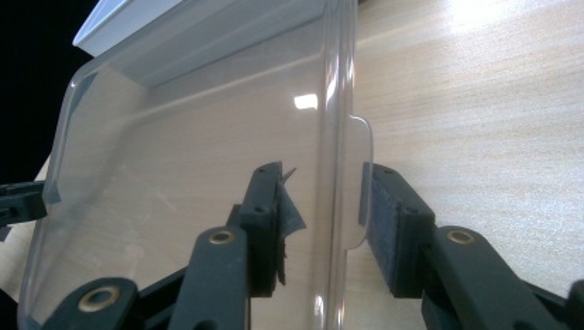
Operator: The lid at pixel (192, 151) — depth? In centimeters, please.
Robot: Roughly 21.7 cm.
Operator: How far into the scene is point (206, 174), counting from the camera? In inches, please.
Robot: Roughly 7.8 in.
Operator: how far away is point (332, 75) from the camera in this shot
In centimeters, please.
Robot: Roughly 16.9 cm.
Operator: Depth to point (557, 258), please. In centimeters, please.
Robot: Roughly 8.9 cm.
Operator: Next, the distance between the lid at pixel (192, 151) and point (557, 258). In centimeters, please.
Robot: Roughly 19.9 cm.
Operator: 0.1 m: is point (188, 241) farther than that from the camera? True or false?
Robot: True.
